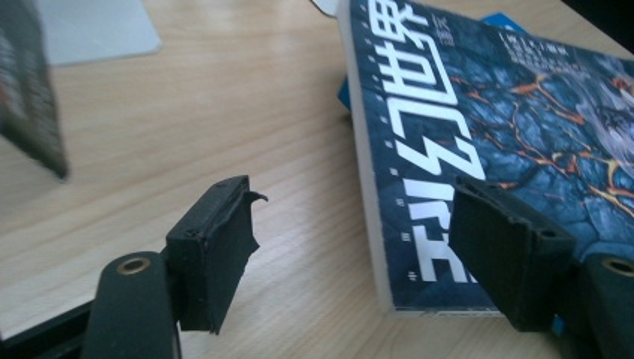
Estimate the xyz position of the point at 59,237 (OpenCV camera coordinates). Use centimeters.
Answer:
(-10.8, 2.4, 13.4)

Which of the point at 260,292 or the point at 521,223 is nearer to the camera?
the point at 521,223

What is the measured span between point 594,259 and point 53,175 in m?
0.194

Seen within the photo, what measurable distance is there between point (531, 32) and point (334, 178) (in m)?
0.330

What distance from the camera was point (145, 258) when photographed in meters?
0.067

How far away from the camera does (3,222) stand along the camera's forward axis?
132mm

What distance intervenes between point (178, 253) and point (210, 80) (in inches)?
6.24

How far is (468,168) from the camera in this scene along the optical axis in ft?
0.445

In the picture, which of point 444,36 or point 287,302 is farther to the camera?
point 444,36

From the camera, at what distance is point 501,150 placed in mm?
151

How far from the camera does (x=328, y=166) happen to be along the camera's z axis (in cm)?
18.9

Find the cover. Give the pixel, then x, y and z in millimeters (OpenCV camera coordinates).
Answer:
(524, 112), at (112, -36, 174)

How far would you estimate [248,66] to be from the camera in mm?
214

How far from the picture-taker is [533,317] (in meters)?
0.069

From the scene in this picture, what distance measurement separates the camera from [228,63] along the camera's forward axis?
211 millimetres

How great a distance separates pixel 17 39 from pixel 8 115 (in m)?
0.058

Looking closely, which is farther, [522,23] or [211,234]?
[522,23]

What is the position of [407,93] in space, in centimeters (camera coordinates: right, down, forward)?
(4.3, -4.1, 15.5)
